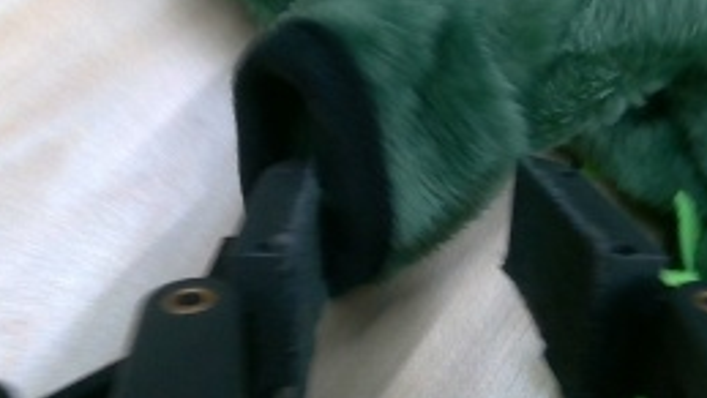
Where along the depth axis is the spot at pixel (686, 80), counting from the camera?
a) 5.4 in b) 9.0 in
a)
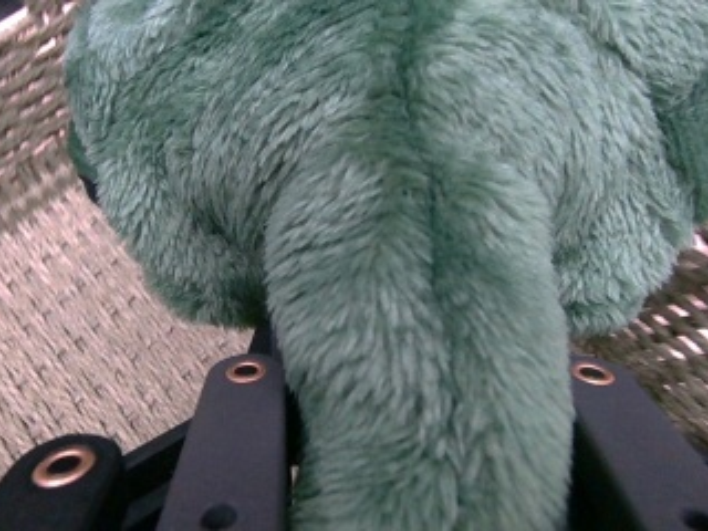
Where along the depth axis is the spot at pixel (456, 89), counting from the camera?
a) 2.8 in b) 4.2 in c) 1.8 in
a)
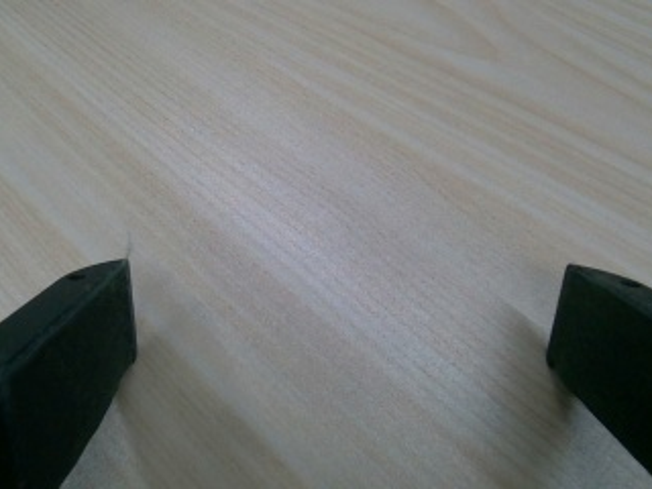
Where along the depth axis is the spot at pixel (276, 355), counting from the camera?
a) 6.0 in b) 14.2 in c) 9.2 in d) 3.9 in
d)
